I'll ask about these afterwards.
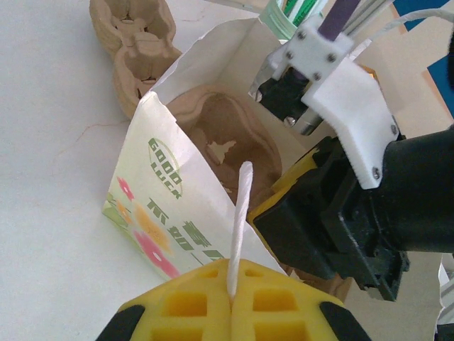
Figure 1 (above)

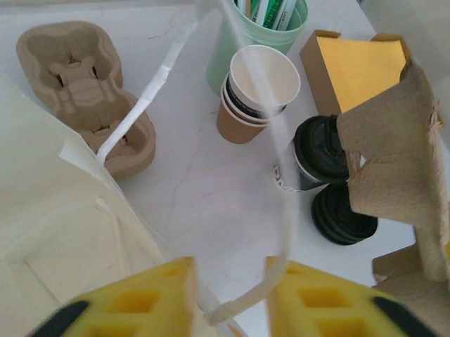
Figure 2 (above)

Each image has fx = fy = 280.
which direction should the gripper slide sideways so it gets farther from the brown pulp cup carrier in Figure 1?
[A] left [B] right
B

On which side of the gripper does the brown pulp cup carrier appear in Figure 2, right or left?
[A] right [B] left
A

